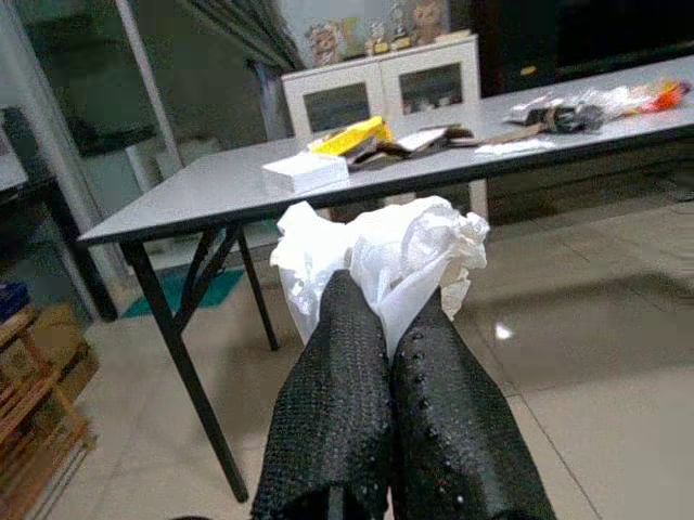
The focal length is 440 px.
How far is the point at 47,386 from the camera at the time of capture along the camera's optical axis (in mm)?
1163

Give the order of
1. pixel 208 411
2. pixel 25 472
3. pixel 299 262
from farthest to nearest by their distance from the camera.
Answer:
pixel 25 472 > pixel 208 411 > pixel 299 262

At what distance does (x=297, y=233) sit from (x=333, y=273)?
0.098ft

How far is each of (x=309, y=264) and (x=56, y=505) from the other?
4.631ft

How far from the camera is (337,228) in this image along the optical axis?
0.122 m

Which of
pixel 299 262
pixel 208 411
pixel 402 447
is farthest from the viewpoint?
pixel 208 411

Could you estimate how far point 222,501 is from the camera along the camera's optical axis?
1.036 m

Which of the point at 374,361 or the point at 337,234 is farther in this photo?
the point at 337,234

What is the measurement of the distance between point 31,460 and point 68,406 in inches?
8.12

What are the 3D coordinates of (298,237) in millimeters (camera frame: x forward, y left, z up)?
(125, 13, 4)

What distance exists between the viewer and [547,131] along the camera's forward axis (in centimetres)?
74.9

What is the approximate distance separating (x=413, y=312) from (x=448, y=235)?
0.016 m

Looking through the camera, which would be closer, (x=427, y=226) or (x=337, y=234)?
(x=427, y=226)

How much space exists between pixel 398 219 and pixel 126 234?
75.5 centimetres

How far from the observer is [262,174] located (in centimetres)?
89.8

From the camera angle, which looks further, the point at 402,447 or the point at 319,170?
the point at 319,170

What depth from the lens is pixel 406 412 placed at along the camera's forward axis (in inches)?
2.41

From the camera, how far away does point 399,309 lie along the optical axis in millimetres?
76

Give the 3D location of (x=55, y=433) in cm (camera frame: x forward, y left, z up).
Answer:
(133.9, 88.6, -55.2)

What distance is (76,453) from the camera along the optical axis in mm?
1282

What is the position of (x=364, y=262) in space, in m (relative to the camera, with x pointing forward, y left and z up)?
(0.086, -0.004, -0.002)

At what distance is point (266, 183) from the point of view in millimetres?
826

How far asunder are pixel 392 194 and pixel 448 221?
0.643 meters
